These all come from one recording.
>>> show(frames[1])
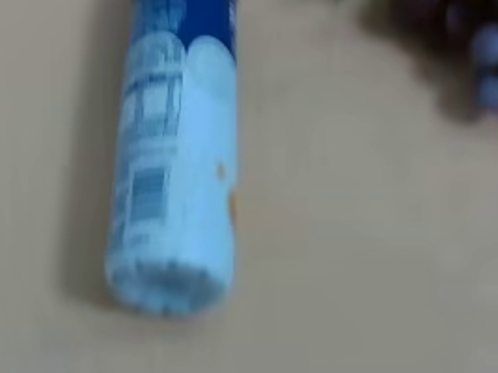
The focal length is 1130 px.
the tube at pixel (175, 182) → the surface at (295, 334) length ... 8.0 cm.
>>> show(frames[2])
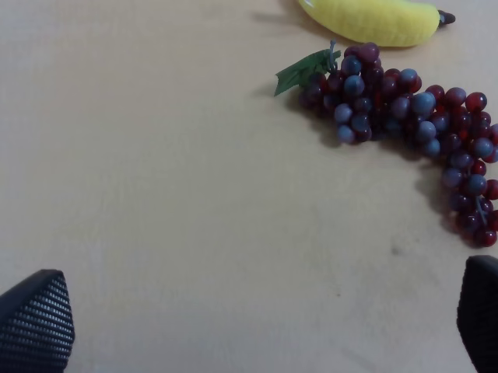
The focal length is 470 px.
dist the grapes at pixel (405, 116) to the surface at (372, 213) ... 9.2 cm.
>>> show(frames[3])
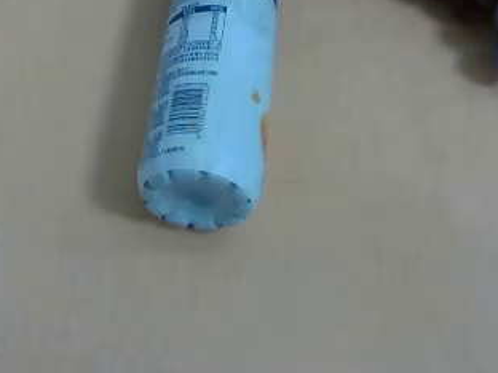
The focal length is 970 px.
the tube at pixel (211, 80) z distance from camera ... 38.5 cm.
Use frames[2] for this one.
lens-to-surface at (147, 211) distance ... 41.2 cm.
